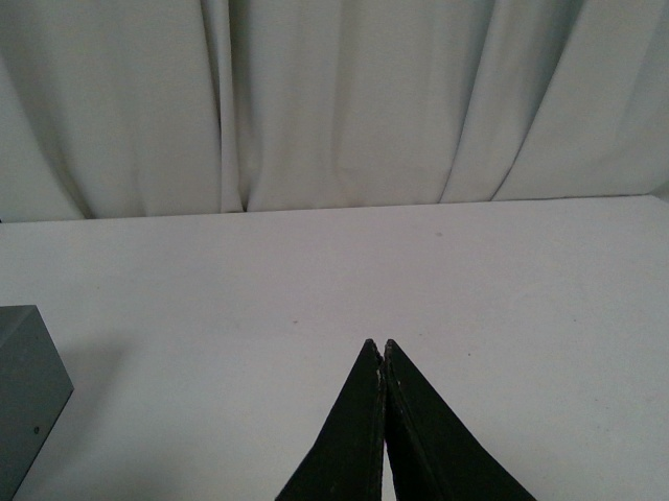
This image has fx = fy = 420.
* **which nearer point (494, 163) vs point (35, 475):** Point (35, 475).
